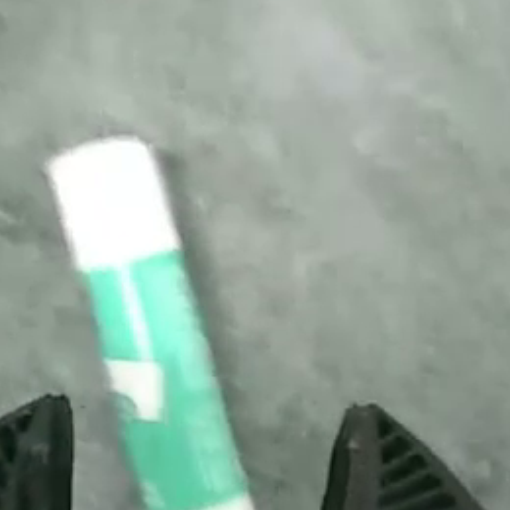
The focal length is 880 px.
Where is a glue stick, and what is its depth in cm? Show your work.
Pixel: (108, 183)
Edge pixels: (109, 374), (207, 347)
Apparent size = √((207 − 109)² + (374 − 347)²) = 102 px
Real size ≈ 2.0 cm
Depth = focal length × real size ÷ apparent size = 880 × 2.0 ÷ 102 = 17.3 cm
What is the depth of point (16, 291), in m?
0.179
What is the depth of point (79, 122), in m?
0.184
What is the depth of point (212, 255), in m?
0.185
